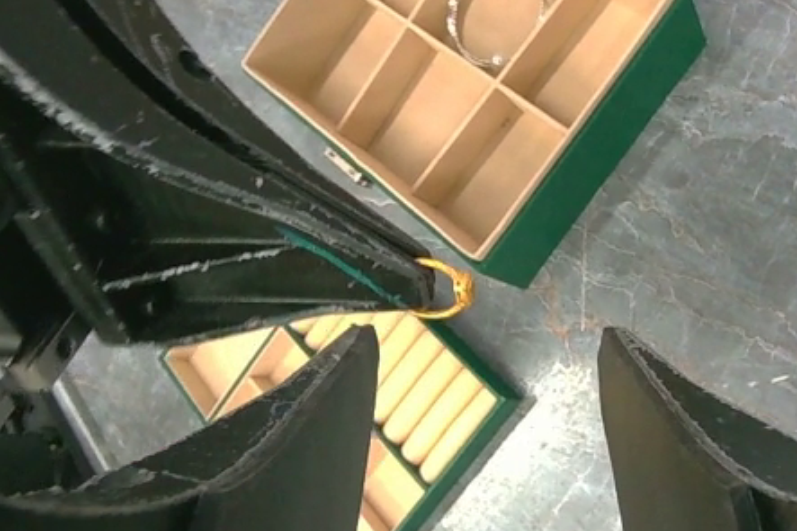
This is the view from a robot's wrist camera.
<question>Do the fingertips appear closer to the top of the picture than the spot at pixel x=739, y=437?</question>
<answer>yes</answer>
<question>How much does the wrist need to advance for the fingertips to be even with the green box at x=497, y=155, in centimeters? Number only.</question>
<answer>23.6</answer>
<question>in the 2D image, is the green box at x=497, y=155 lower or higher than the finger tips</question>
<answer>higher</answer>
